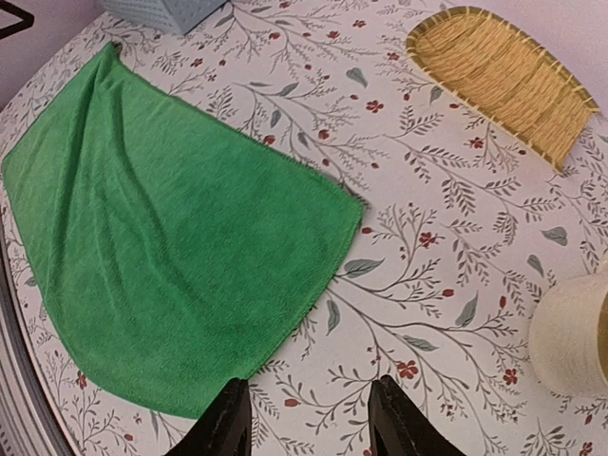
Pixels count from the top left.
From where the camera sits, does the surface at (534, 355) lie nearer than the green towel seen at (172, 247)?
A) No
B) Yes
B) Yes
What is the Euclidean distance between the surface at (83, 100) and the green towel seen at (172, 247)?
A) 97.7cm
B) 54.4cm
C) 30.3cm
C) 30.3cm
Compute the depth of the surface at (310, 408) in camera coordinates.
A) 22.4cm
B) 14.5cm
A) 22.4cm
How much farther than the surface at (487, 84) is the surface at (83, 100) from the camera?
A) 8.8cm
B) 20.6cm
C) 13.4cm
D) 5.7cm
A) 8.8cm
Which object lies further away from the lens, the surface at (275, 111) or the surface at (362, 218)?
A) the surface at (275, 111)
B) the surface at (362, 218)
A) the surface at (275, 111)
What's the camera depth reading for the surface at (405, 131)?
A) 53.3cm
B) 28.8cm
B) 28.8cm
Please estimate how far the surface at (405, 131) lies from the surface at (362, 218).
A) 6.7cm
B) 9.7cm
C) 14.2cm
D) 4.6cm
B) 9.7cm
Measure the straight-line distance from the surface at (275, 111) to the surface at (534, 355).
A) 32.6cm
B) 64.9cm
A) 32.6cm
